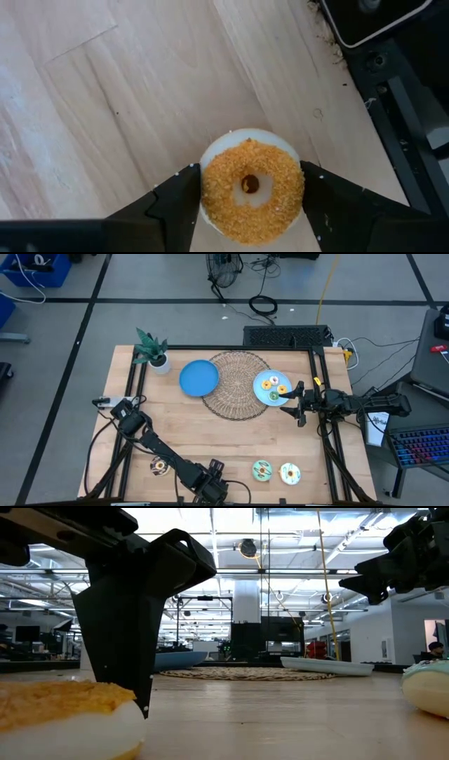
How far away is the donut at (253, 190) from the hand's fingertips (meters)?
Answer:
0.021 m
